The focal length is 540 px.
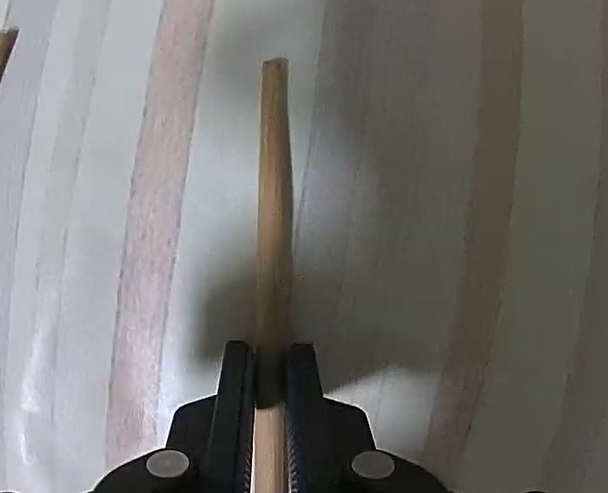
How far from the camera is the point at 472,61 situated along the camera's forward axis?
13.7 centimetres

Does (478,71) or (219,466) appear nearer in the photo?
(219,466)

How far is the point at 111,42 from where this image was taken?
131 millimetres

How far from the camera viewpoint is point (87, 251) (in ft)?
0.444

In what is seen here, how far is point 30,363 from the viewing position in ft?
0.448

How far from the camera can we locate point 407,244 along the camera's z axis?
0.459 ft

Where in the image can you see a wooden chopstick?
(272,169)

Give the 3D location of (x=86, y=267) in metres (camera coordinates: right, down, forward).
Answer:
(-0.058, 0.006, 0.136)

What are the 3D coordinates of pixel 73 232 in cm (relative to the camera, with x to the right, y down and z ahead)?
(-6.2, -0.3, 13.5)

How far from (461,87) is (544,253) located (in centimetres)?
5.2

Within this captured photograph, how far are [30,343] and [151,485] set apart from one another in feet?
0.290

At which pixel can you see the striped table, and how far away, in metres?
[447,64], 0.137 metres

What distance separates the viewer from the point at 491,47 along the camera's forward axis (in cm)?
13.7

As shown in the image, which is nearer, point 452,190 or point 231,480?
point 231,480

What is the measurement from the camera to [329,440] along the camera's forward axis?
8.5cm

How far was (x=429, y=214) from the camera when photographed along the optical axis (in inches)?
5.50

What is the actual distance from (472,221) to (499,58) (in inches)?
1.85

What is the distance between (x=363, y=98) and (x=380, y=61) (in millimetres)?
11
